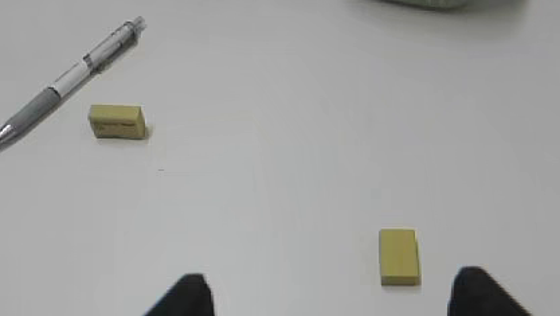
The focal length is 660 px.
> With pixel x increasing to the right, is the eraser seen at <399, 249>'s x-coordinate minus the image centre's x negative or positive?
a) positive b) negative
a) positive
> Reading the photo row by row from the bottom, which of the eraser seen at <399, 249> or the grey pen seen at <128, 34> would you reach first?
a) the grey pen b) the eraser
b) the eraser
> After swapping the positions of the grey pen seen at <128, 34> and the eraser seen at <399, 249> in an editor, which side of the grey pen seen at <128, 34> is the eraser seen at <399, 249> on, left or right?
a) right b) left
b) left
